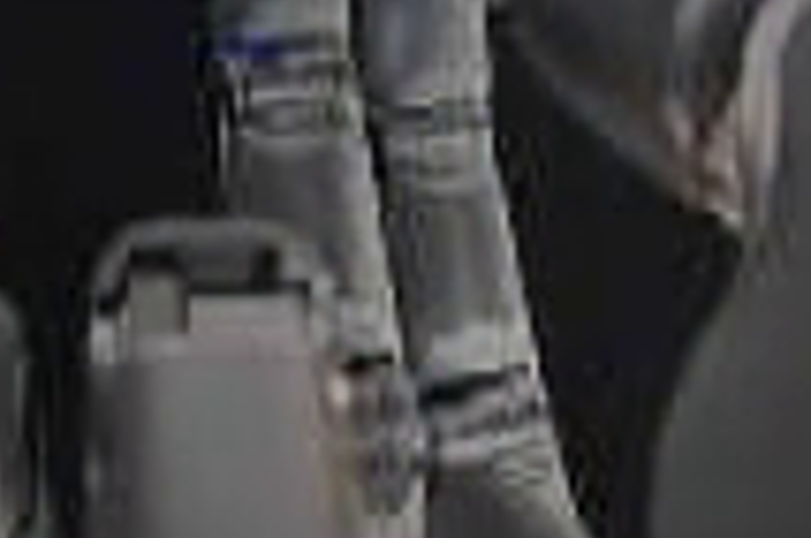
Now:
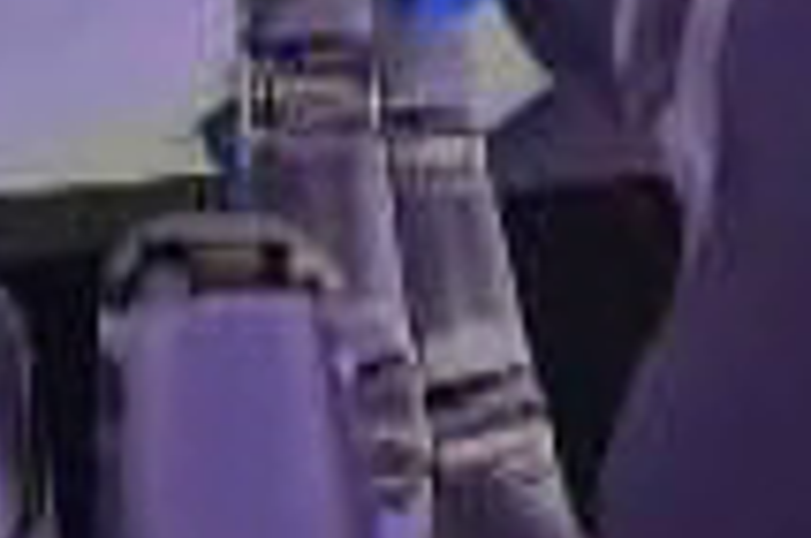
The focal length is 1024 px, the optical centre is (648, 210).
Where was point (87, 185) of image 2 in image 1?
out of view
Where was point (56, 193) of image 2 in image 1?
out of view
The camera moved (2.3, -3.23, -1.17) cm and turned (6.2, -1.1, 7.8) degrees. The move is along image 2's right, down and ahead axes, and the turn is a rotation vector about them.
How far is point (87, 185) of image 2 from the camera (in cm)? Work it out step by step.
In image 1: out of view, so can't triangulate
Estimated depth ≈ 28.6 cm
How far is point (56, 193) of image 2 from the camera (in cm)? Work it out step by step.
In image 1: out of view, so can't triangulate
Estimated depth ≈ 27.9 cm
